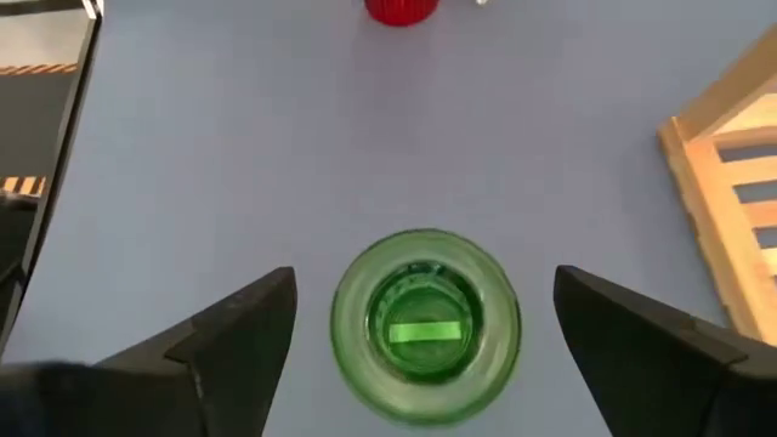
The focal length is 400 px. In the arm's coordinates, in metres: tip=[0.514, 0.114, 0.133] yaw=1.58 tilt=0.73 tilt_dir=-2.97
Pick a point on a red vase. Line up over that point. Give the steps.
Red vase: pixel (395, 17)
Where the gripper would land: (436, 329)
Gap right in the picture ≈ -0.021 m
Gap up in the picture ≈ 0.221 m
Picture right, in the arm's axes = (cos(yaw), sin(yaw)) = (cos(1.58), sin(1.58)) = (-0.009, 1.000)
Picture up, in the arm's axes = (-sin(yaw), cos(yaw)) = (-1.000, -0.009)
Move = gap right × picture right + gap up × picture up = -0.021 × (-0.009, 1.000) + 0.221 × (-1.000, -0.009) = (-0.221, -0.023) m
Target = tip + move = (0.514, 0.114) + (-0.221, -0.023) = (0.293, 0.091) m
Length of the move = √((-0.221)² + (-0.023)²) = 0.222 m
Lined up already (within 0.02 m)? 0.222 ≥ 0.02, so no
